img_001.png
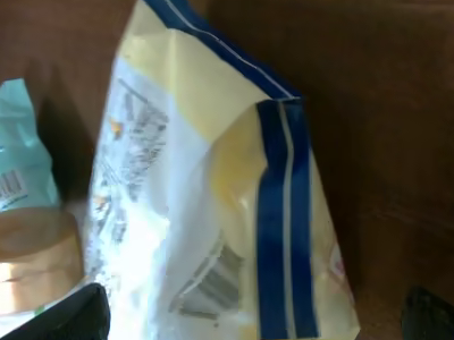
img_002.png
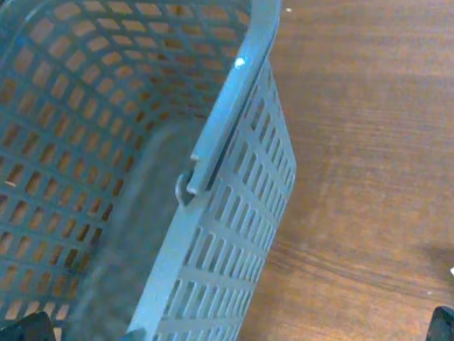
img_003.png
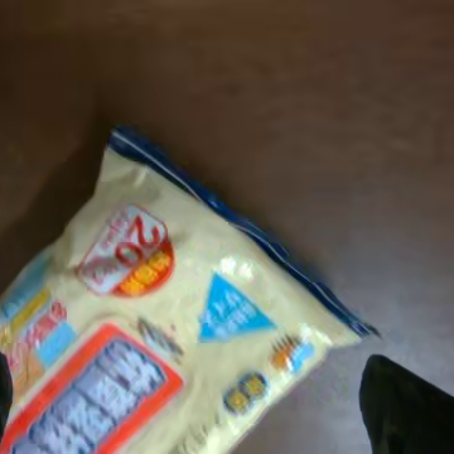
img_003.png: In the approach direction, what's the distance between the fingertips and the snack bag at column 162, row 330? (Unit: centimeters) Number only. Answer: 4.9
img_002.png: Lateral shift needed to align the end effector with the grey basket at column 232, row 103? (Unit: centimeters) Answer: 0.6 to the left
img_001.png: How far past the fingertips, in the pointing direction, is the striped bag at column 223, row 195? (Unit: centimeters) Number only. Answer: 0.9
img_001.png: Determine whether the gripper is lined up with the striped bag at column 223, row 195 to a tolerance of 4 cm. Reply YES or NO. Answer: YES.
